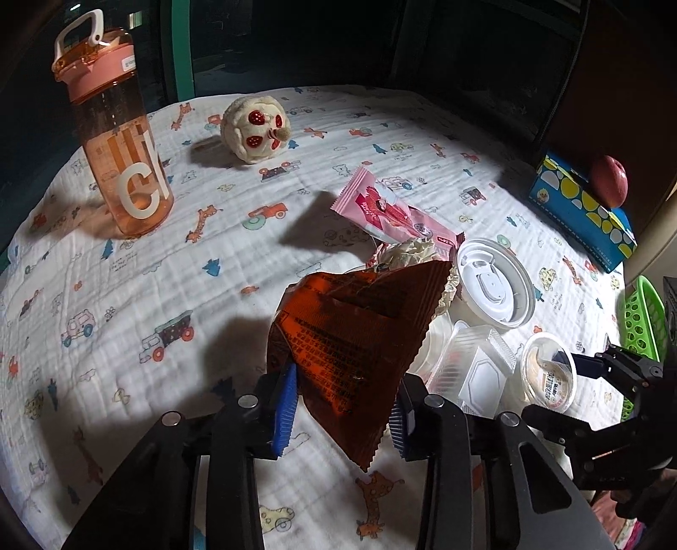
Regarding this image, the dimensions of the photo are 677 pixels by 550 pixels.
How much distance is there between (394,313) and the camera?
9.3 centimetres

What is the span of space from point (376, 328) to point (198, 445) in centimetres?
7.4

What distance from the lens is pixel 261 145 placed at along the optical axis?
0.865 feet

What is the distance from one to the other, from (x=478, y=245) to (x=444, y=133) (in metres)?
0.353

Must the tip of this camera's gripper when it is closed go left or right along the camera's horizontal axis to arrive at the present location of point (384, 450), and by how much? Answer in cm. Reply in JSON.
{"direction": "right", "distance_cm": 2.9}

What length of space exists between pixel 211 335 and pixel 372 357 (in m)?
0.127

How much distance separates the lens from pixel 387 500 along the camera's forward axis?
11.8 centimetres

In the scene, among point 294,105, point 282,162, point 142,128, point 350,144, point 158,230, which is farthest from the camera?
point 294,105

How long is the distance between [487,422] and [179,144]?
18.81 inches

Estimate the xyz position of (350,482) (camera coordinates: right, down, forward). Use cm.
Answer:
(0.8, 11.7, 12.4)

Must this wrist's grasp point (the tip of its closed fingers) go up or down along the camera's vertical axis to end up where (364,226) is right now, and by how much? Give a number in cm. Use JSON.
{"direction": "up", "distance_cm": 8.2}

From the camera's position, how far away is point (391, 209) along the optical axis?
225 mm

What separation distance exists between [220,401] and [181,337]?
56mm

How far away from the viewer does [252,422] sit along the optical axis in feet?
0.230

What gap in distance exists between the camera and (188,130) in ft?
1.062

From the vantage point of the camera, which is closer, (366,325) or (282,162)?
(366,325)

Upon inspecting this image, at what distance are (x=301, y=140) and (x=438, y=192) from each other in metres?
0.205

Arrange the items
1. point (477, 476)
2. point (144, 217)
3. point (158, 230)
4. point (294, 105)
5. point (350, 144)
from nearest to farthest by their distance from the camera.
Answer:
1. point (477, 476)
2. point (144, 217)
3. point (158, 230)
4. point (350, 144)
5. point (294, 105)

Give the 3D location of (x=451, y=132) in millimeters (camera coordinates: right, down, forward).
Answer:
(244, -335, 450)

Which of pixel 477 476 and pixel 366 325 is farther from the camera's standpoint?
pixel 477 476

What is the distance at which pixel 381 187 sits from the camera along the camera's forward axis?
227 mm

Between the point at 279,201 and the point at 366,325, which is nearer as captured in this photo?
the point at 366,325

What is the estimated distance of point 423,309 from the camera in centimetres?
8.7

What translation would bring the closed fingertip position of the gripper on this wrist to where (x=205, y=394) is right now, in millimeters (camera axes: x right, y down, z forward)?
(-86, 35, 14)

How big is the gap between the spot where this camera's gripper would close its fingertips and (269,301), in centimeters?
8.0

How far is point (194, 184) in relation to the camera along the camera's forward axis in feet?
0.858

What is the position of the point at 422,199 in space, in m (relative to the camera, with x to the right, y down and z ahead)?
(0.100, -0.104, 0.283)
